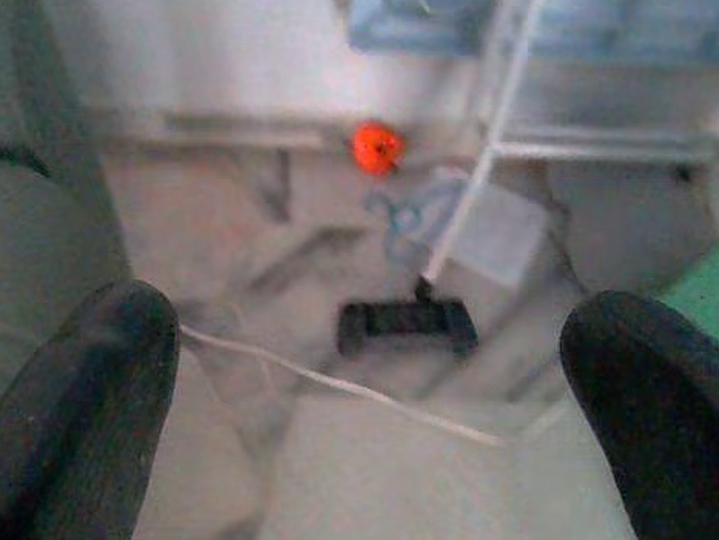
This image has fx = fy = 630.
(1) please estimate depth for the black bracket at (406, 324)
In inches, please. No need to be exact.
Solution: About 37 inches from the camera.
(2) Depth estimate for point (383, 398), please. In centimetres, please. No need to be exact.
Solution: Roughly 90 centimetres.
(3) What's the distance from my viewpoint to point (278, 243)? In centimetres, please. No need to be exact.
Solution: 105 centimetres from the camera.
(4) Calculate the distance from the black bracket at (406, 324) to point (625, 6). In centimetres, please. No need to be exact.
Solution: That's roughly 54 centimetres.
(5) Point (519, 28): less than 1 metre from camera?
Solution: Yep.
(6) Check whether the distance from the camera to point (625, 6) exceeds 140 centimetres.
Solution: Nope.
